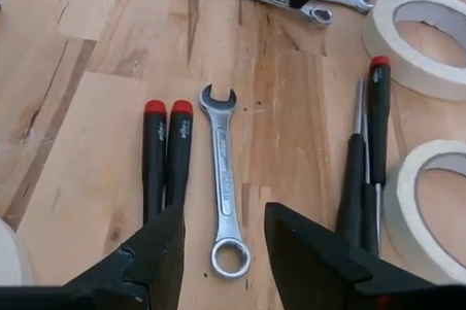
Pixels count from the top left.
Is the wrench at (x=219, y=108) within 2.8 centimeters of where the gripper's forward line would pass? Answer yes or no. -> yes
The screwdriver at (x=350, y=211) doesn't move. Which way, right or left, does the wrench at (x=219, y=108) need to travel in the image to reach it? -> right
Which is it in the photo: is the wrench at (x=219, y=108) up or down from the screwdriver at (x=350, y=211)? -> up
